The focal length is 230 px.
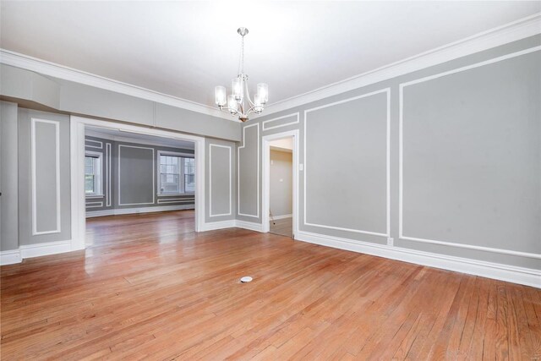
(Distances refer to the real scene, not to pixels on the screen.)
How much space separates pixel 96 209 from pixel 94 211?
101 millimetres

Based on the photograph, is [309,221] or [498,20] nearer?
[498,20]

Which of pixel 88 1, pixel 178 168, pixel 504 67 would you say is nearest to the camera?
pixel 88 1

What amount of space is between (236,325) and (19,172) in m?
3.85

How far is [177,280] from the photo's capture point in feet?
8.71

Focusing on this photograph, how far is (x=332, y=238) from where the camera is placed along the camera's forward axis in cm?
408

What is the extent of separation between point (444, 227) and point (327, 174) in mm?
1848

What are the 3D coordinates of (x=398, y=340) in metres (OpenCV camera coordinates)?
(0.92, 1.15, 1.66)

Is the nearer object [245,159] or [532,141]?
[532,141]

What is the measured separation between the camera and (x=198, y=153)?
528 cm

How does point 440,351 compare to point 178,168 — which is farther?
point 178,168

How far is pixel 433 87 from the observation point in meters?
3.09

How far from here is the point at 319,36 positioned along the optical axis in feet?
8.93

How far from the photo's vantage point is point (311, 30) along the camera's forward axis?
2.62 m

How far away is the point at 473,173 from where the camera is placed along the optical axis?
2805 mm

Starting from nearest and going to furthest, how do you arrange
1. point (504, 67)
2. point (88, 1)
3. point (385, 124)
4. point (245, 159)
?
point (88, 1) < point (504, 67) < point (385, 124) < point (245, 159)

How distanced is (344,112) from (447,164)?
5.60 feet

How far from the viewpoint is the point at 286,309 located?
2.07m

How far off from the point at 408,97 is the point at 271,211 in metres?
4.56

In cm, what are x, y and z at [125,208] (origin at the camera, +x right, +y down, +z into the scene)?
(-513, 99, 817)

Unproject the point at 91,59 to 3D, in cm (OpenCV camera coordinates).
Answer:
(-248, -168, 321)

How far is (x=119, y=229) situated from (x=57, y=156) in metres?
2.44

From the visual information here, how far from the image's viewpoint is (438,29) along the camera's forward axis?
8.59 feet
